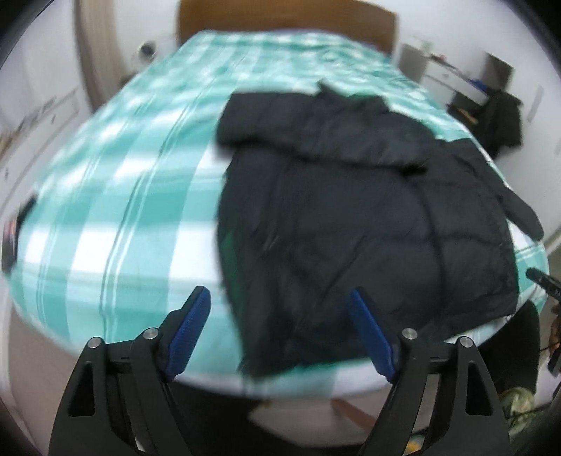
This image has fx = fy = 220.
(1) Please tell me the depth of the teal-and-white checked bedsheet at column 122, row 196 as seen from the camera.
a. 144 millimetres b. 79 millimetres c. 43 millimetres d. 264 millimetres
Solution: d.
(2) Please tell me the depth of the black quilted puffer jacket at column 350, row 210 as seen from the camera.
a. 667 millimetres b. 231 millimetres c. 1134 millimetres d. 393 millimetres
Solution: b.
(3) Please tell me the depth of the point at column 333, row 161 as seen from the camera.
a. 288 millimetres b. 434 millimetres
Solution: a.
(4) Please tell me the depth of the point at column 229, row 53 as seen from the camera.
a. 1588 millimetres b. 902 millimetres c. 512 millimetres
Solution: b.
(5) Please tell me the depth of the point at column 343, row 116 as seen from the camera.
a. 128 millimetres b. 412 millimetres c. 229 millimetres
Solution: b.
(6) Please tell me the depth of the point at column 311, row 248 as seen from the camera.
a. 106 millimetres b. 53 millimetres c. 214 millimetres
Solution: c.
